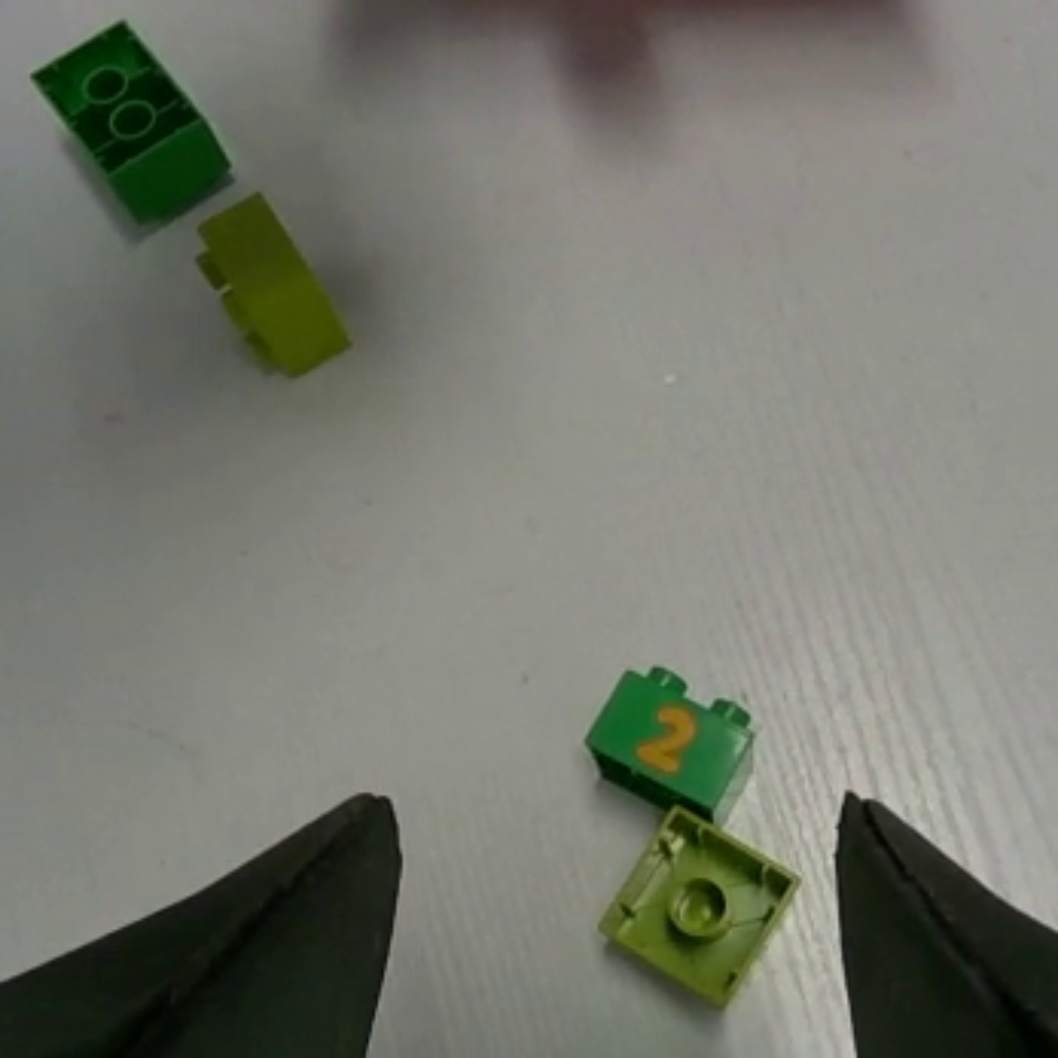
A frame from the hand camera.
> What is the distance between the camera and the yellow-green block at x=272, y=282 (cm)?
Around 30 cm.
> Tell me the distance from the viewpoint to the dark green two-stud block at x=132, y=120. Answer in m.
Around 0.33 m.
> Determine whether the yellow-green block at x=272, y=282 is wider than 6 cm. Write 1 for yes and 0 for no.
0
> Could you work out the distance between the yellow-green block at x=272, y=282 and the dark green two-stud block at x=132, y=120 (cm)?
Around 9 cm.
